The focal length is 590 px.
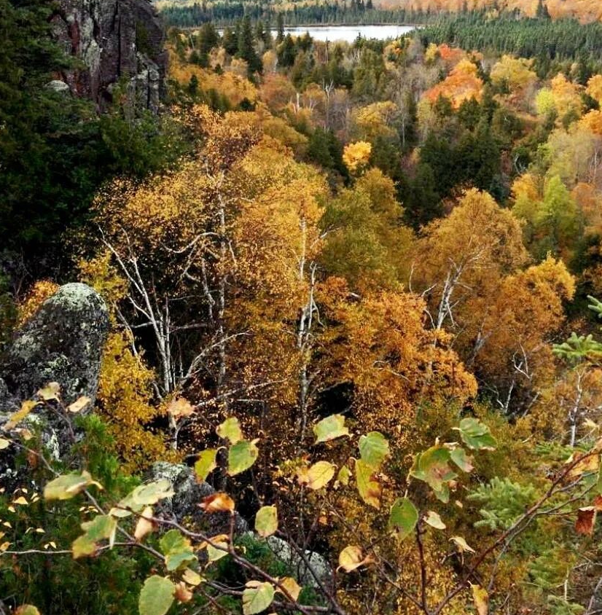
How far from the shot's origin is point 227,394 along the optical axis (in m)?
14.0

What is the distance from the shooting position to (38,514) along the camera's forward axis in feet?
15.2

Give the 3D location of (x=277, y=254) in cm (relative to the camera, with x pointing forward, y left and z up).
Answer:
(1832, 74, 165)

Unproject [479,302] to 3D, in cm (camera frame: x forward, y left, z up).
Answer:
(2728, -831, 26)

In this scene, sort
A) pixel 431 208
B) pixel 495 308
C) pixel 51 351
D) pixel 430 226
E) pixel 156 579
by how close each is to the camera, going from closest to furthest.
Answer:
pixel 156 579 < pixel 51 351 < pixel 495 308 < pixel 430 226 < pixel 431 208

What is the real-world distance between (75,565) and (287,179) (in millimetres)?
21147

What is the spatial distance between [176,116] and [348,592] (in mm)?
26084

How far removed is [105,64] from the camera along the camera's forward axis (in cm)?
2648

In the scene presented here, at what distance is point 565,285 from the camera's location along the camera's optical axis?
2841 cm

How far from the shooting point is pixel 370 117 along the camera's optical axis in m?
61.9

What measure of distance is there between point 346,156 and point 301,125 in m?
5.18

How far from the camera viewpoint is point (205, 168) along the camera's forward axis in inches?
762

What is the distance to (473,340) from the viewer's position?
27613 mm

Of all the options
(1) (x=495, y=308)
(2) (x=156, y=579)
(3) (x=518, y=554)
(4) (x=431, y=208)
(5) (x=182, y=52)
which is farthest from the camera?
(5) (x=182, y=52)

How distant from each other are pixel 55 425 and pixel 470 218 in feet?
80.6

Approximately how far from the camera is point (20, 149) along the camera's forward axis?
15877 millimetres

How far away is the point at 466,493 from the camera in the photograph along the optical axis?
15739 millimetres

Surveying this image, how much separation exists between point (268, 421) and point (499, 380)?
49.4 ft

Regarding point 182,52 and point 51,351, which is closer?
point 51,351

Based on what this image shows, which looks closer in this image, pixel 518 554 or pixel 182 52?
pixel 518 554

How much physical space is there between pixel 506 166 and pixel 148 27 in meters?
43.7

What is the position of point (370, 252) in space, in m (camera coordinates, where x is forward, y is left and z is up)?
(21.24, -2.52, 2.00)

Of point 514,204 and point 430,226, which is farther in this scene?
point 514,204
